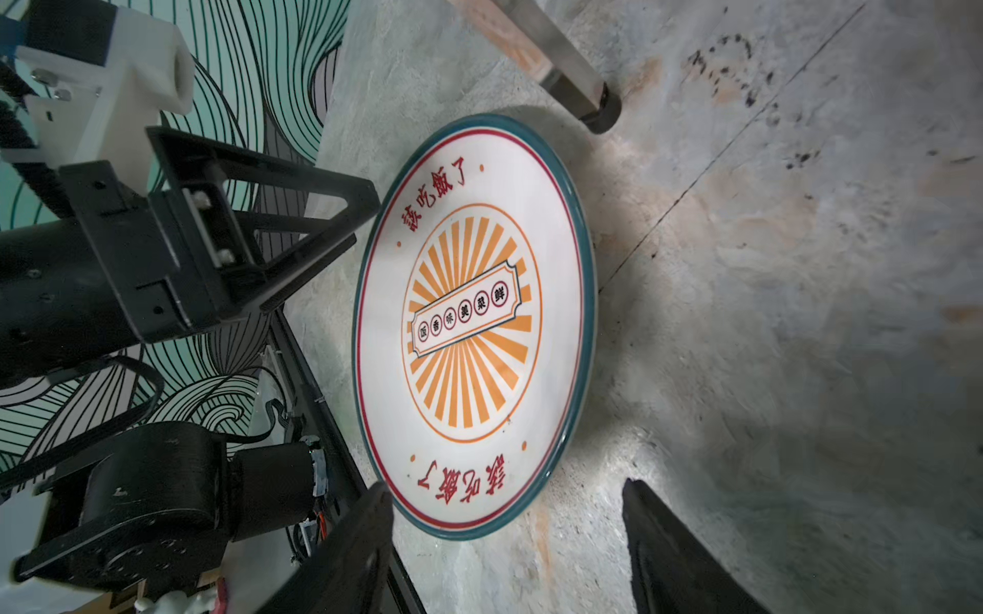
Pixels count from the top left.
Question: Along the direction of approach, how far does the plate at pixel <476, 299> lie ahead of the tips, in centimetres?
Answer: The forward distance from the fingertips along the gripper's pointing direction to the plate at pixel <476, 299> is 10.7 cm.

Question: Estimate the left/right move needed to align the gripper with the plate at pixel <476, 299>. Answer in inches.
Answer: In the left-right direction, the plate at pixel <476, 299> is displaced from the claw by 0.5 in left.

